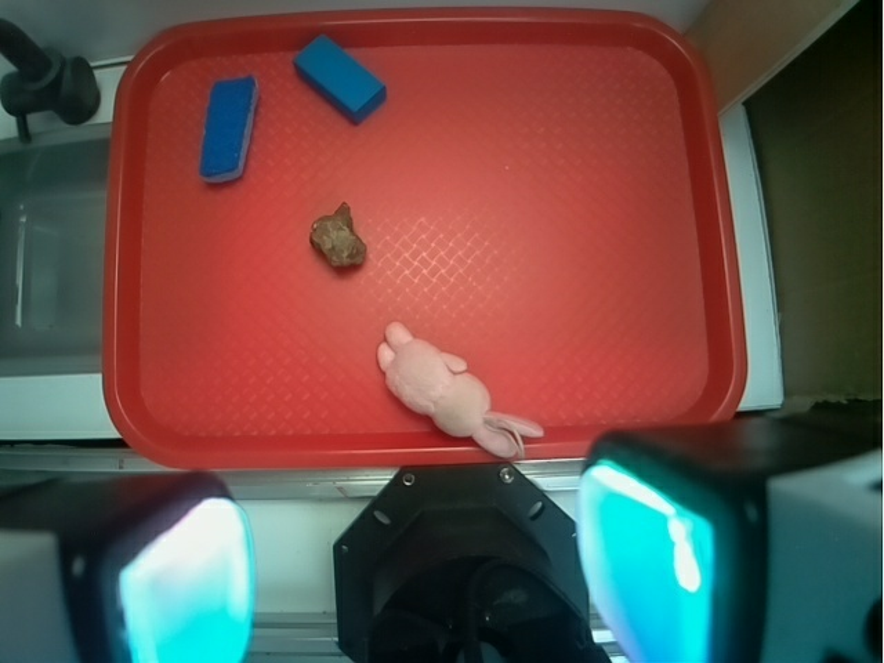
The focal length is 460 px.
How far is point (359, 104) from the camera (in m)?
0.30
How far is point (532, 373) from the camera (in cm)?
29.7
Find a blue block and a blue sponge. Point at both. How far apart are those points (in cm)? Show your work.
Blue block: pixel (341, 78), depth ~ 29.9 cm
Blue sponge: pixel (229, 126), depth ~ 29.3 cm
Difference across the image ~ 8.1 cm
Depth difference = 29.9 - 29.3 = 0.6 cm
Total distance = sqrt(difference across the image**2 + depth difference**2) = sqrt(8.1**2 + 0.6**2) = 8.1 cm
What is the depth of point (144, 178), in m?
0.30
